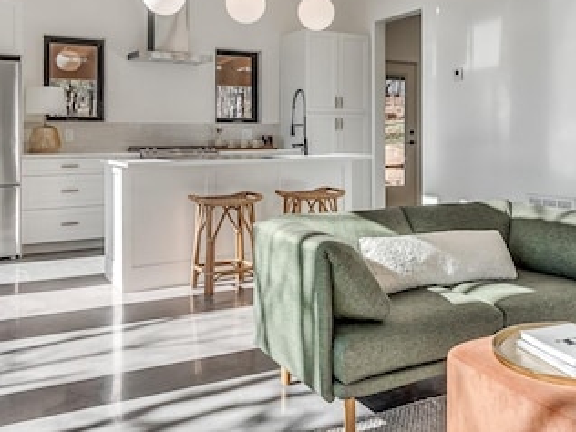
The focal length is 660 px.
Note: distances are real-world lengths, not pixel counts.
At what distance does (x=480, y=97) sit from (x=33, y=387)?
452 cm

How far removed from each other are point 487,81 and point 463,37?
589 millimetres

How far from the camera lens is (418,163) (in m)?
9.80

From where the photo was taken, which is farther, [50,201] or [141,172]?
[50,201]

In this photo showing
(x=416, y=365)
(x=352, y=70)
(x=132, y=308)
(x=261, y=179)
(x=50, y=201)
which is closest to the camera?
(x=416, y=365)

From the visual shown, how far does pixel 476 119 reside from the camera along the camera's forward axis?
620cm

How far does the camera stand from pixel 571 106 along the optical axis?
5.13m

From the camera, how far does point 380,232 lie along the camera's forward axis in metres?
3.25

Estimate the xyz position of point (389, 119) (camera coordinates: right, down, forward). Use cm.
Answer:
(147, -140, 943)

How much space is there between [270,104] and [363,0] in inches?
68.8

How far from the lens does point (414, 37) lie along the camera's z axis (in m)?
9.34

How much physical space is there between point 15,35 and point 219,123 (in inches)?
97.0

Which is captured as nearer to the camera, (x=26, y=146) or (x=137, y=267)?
(x=137, y=267)

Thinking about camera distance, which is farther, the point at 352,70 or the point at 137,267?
the point at 352,70

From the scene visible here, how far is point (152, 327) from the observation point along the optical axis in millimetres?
4168

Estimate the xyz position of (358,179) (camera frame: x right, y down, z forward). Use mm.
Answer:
(847, -442, 7892)

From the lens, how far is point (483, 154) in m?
6.15

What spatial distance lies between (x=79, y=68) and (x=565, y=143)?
197 inches

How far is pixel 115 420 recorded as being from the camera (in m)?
2.90

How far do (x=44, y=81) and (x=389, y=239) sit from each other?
17.1 ft

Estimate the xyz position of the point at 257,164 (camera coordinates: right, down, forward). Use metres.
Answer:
(-0.23, -0.42, 5.41)

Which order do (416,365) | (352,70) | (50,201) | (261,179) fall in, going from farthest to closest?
(352,70) > (50,201) > (261,179) > (416,365)

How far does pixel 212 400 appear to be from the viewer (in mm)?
3038
